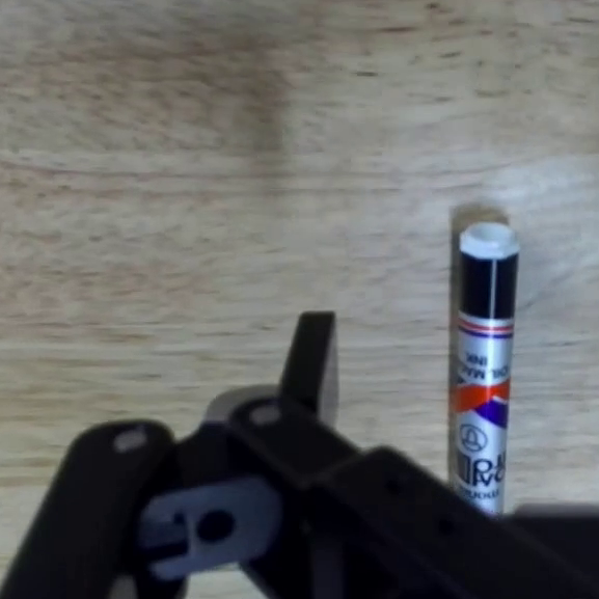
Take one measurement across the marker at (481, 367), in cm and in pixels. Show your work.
Actual size ≈ 1.5 cm
Opposite edges: (455, 366), (510, 369)
Apparent size = sqrt((510 - 455)^2 + (369 - 366)^2) = 55 px
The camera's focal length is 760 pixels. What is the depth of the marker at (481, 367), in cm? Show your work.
Depth = focal length * actual size / apparent size = 760 * 1.5 / 55 = 20.7 cm
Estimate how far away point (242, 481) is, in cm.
11.1
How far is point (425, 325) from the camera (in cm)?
22.4
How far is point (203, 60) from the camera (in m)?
0.187
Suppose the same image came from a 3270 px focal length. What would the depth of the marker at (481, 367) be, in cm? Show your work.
Depth = focal length * actual size / apparent size = 3270 * 1.5 / 55 = 89.2 cm
